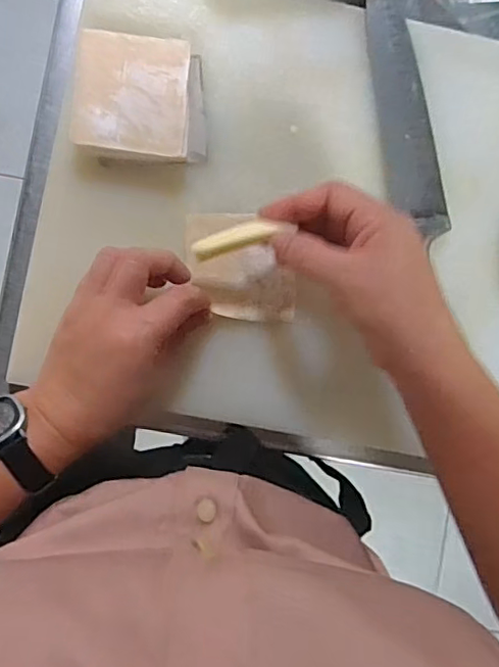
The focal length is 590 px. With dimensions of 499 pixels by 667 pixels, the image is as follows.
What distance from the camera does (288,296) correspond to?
421 millimetres

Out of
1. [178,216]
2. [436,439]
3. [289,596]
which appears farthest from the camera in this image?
[178,216]

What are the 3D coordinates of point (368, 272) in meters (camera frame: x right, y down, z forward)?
(0.063, -0.034, 0.323)

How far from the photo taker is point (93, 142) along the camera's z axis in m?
0.374

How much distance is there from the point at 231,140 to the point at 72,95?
0.368ft

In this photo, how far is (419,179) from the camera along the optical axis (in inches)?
16.71

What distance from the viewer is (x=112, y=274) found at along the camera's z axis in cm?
34.5

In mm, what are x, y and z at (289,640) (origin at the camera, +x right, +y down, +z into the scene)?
(12, 102, 205)

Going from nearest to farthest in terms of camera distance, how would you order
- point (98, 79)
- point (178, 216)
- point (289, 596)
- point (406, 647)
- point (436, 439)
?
point (406, 647), point (289, 596), point (436, 439), point (98, 79), point (178, 216)

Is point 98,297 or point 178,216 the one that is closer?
point 98,297

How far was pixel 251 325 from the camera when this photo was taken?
412mm

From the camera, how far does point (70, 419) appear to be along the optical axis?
34.3cm

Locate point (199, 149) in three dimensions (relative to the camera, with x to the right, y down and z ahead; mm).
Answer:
(-36, -130, 405)

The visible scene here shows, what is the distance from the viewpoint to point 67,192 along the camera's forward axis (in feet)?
1.292

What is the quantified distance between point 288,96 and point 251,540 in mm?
296

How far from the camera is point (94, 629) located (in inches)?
7.83

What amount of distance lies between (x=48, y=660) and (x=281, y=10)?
41.2 centimetres

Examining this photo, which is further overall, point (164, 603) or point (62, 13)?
point (62, 13)

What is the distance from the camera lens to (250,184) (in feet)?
1.370

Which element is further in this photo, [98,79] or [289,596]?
[98,79]

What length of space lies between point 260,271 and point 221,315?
0.042 meters

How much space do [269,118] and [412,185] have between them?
0.111 metres

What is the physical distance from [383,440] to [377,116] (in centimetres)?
22.8
